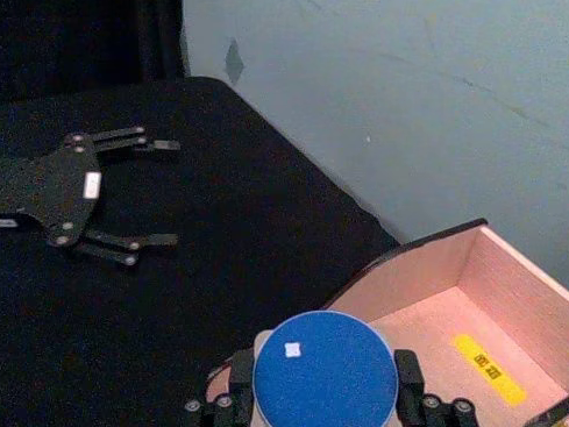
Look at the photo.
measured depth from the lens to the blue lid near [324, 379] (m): 0.14
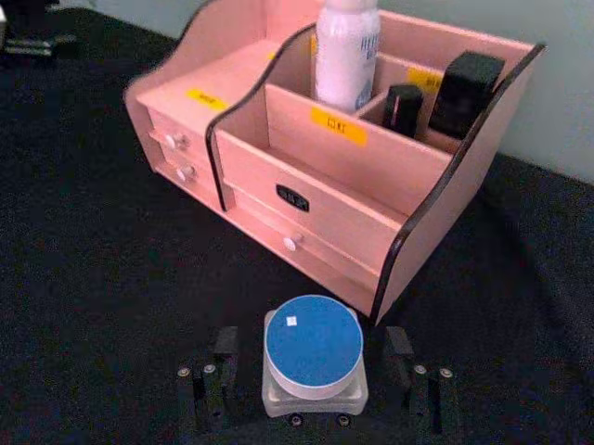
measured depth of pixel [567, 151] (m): 0.37
